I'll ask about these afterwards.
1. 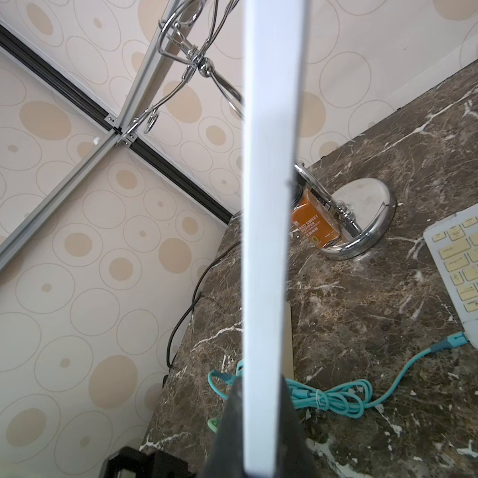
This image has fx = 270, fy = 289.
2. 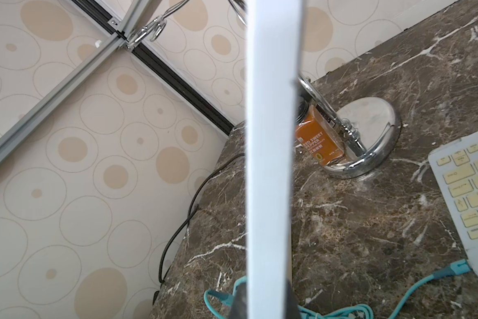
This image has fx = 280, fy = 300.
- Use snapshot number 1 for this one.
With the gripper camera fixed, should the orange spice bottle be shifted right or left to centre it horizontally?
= left
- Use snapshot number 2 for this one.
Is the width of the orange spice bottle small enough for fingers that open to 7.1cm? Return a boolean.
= True
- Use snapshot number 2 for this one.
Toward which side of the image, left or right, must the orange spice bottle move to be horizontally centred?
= left
